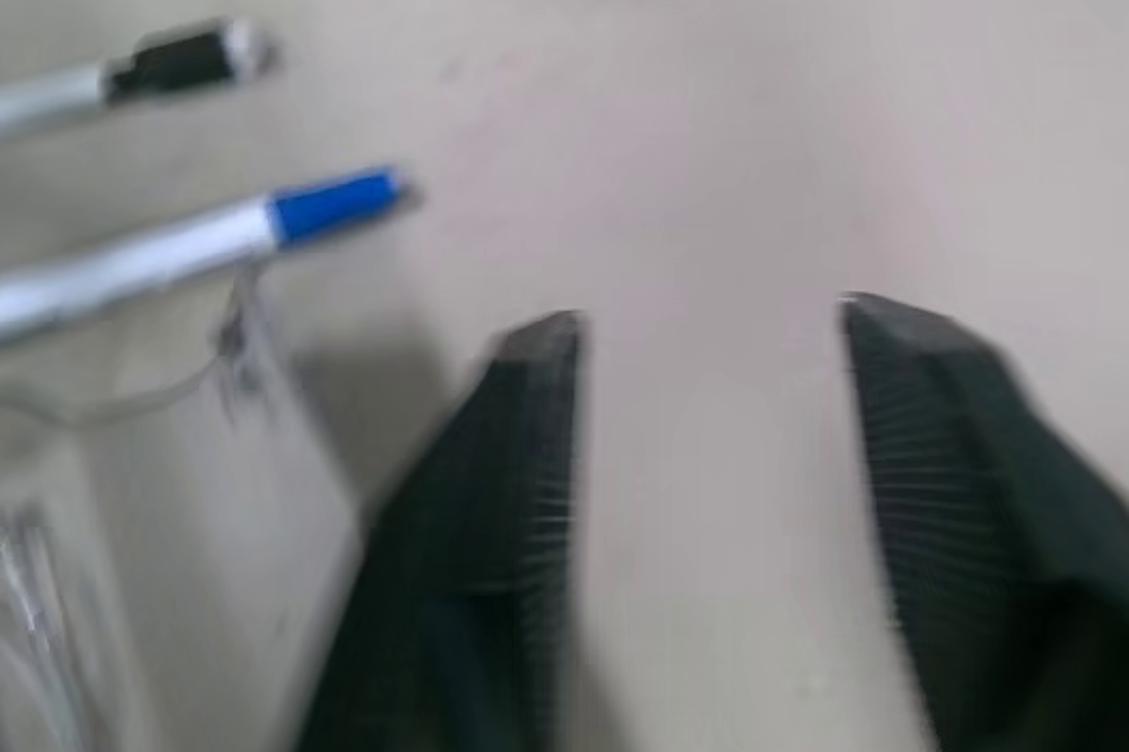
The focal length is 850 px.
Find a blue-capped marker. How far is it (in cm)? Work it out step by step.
Pixel: (33, 298)
Edges: (170, 225), (186, 279)
Span in the image = √((186 - 170)² + (279 - 225)²) = 56 px
Actual span ≈ 1.4 cm
Depth = focal length · actual span / span in the image = 850 · 1.4 / 56 = 21.2 cm
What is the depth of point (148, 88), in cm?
23.8
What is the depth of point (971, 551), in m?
0.067
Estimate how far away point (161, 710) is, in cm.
16.8
